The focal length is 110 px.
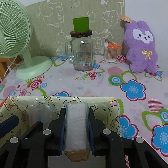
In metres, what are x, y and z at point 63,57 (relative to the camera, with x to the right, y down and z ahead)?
(-0.098, -0.128, 0.496)

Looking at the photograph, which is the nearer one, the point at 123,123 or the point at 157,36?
the point at 123,123

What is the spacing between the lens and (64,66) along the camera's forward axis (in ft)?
1.402

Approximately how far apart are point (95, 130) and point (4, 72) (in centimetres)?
72.8

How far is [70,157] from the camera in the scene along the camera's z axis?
0.291ft

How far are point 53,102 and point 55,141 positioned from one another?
0.102 meters

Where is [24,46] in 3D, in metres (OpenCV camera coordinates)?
(-0.187, -0.121, 0.293)

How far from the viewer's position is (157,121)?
8.32 inches

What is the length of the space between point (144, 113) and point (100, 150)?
225mm

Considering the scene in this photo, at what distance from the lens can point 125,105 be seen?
262 mm

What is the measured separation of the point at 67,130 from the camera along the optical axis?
88mm

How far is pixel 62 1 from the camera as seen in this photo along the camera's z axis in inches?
13.61

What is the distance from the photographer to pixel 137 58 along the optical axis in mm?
340

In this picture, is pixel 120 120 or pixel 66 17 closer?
pixel 120 120

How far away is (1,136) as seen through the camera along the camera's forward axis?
10.1 centimetres

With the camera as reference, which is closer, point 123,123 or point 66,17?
point 123,123

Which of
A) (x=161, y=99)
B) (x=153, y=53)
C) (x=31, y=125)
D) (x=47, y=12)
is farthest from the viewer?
(x=47, y=12)

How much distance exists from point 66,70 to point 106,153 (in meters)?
0.369

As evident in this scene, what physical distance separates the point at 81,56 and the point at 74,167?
315 mm

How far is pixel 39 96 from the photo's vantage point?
16.8 centimetres

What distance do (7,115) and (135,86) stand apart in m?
0.342

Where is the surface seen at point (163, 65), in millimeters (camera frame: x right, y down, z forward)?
(454, -102, 487)

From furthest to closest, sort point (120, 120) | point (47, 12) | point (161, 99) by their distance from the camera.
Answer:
point (47, 12)
point (161, 99)
point (120, 120)
